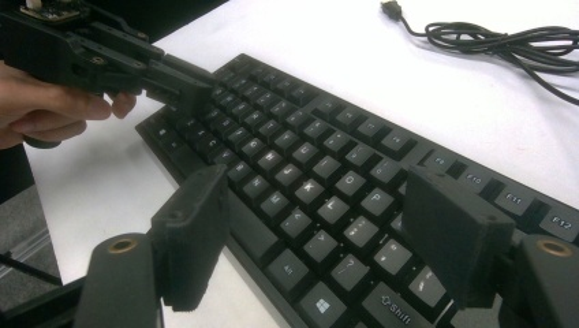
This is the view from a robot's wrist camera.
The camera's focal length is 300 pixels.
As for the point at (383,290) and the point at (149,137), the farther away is the point at (149,137).
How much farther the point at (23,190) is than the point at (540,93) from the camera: 94.3 cm.
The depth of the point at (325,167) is 17.9 cm.
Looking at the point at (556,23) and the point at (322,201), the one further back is the point at (556,23).
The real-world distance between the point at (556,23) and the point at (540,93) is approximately 9.8 cm.
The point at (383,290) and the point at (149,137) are 21.4 cm apart.
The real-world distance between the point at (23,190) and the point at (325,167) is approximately 144.0 cm.
